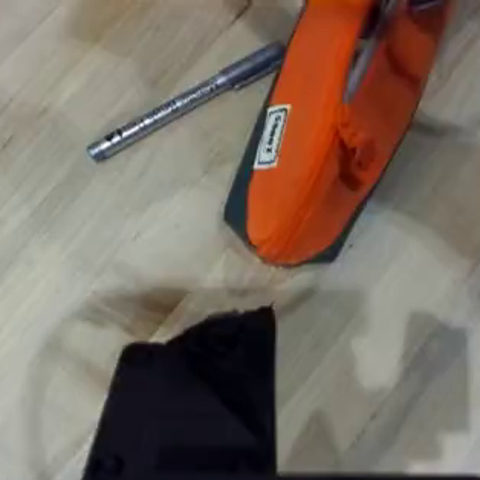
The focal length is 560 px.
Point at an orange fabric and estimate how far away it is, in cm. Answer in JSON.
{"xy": [340, 138], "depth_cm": 27.4}
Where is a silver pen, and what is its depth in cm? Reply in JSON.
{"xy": [262, 61], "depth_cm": 35.9}
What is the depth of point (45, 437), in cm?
32.7
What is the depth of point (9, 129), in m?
0.35
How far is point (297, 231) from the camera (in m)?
0.30
